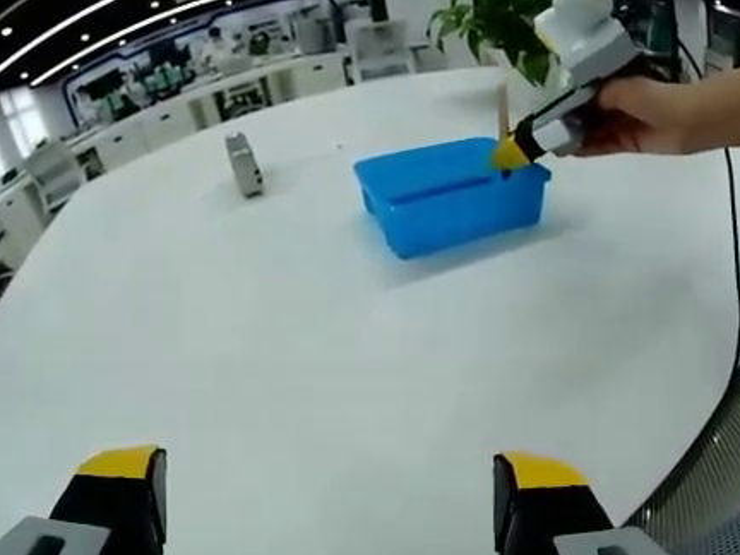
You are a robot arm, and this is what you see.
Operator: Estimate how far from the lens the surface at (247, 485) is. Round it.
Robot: Roughly 17 centimetres.
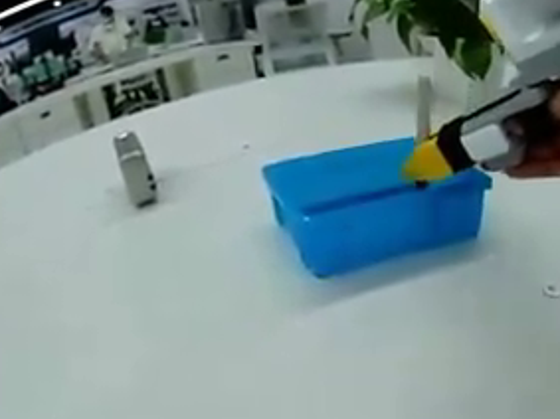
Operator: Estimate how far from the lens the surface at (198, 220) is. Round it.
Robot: Roughly 42 centimetres.
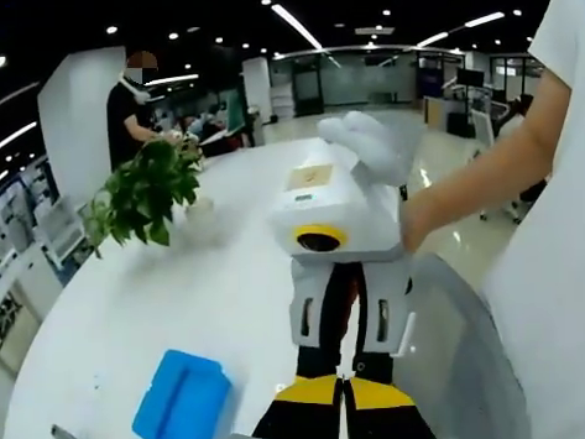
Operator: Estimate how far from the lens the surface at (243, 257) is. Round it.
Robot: Roughly 65 centimetres.
